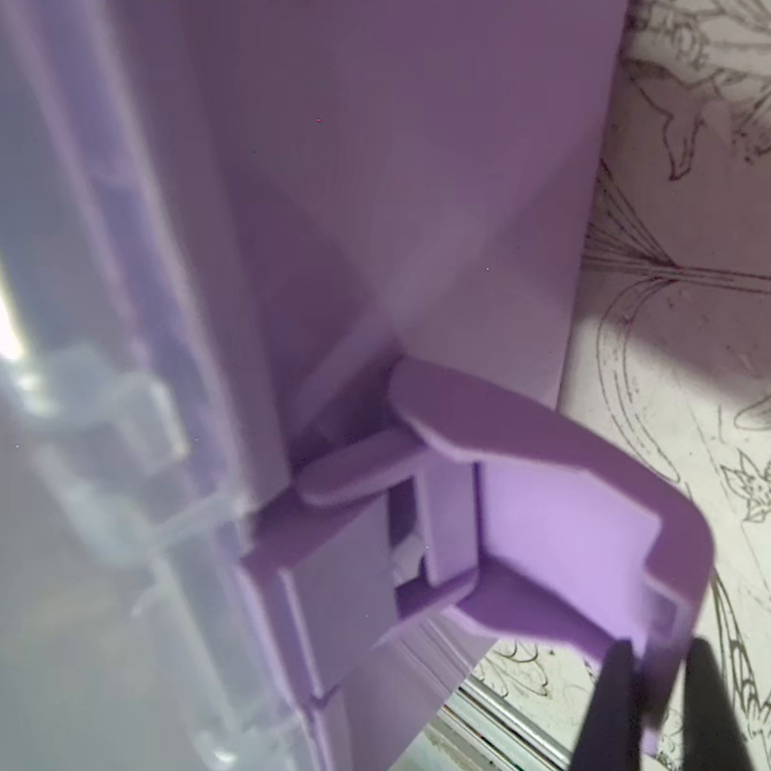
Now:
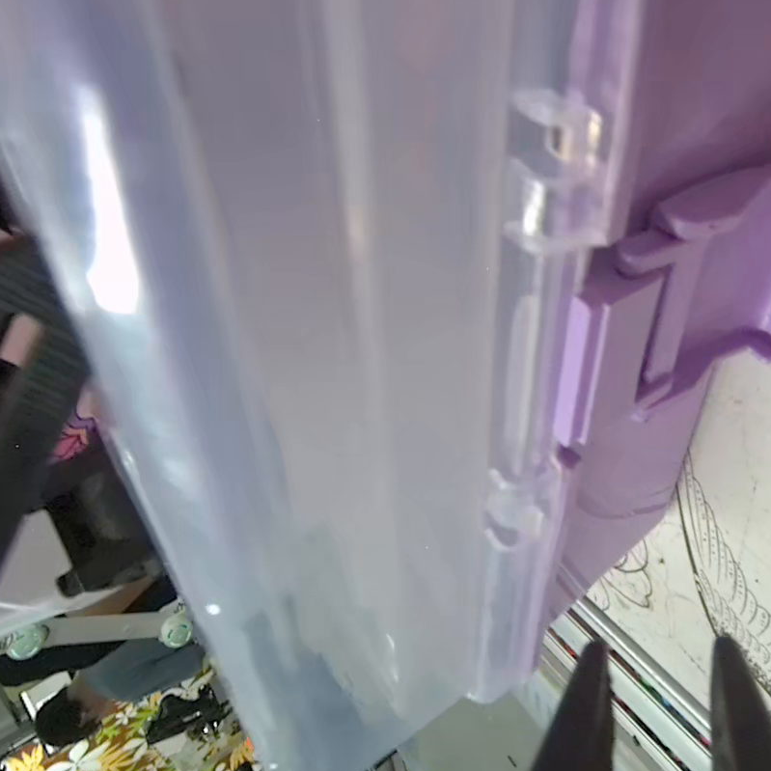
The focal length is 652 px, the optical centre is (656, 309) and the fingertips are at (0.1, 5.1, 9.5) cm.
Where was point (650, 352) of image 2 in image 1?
[424, 557]
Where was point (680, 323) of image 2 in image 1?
[465, 516]
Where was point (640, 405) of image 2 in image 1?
[417, 616]
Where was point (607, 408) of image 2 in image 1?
[351, 642]
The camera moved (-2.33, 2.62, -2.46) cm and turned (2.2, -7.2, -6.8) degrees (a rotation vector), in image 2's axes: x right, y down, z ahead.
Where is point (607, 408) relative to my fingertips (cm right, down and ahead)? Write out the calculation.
In image 1: (351, 642)
Lens distortion: small
With the camera's turn undone = (351, 642) rotated by (-2.2, 7.2, 6.8) degrees = (404, 623)
Disparity in y = 623 − 408 = 215 px
Pixels from centre = 623 − 309 = 314 px
Depth = (focal length × move down − pixels from centre × move ahead) ÷ disparity = (652 × 2.62 − 314 × (-2.46)) ÷ 215 = (1708.24 − (-772.44)) ÷ 215 = 2480.68 ÷ 215 = 11.5 cm
Right of the camera ≈ -0.9 cm
Down from the camera ≈ 1.6 cm
Offset = (right, down, depth) − fingertips = (-0.9, 1.6, 11.5) − (0.1, 5.1, 9.5) = (-1.0, -3.5, 2.0) cm
Would closing now pinch that exact spot? no
